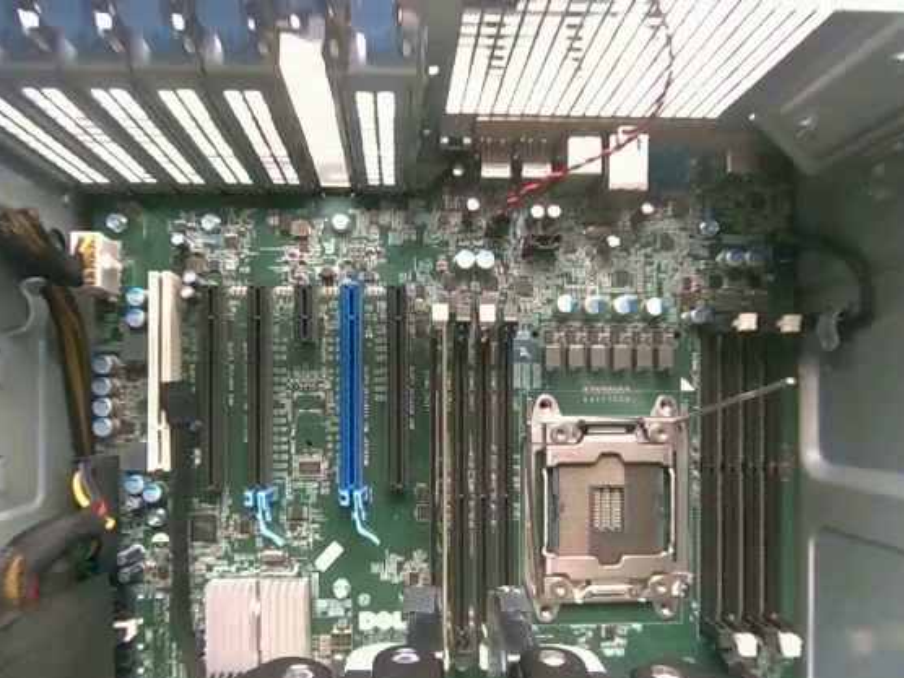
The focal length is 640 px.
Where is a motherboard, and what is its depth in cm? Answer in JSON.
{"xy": [452, 386], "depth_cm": 28.9}
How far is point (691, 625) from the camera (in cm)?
29.6
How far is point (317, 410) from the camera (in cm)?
28.9
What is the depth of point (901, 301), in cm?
24.3
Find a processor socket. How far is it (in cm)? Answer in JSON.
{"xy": [604, 478], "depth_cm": 29.2}
